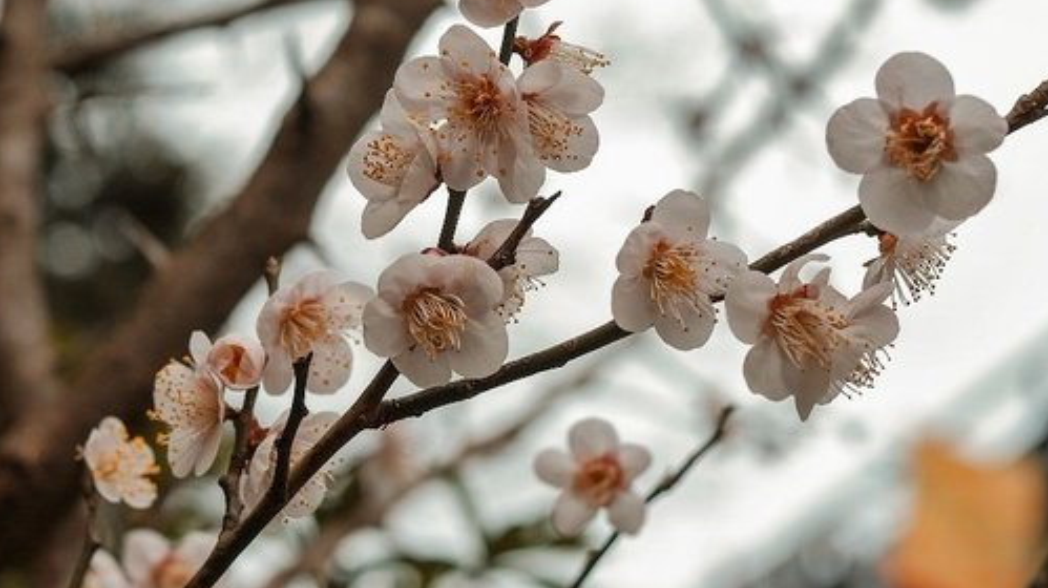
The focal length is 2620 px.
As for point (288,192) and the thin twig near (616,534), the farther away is point (288,192).
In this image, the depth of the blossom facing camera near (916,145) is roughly 14 in.
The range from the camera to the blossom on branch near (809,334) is 14 in.
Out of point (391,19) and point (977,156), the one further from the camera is point (391,19).
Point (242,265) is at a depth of 20 in.
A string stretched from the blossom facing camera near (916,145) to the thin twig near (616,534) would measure 5 in.
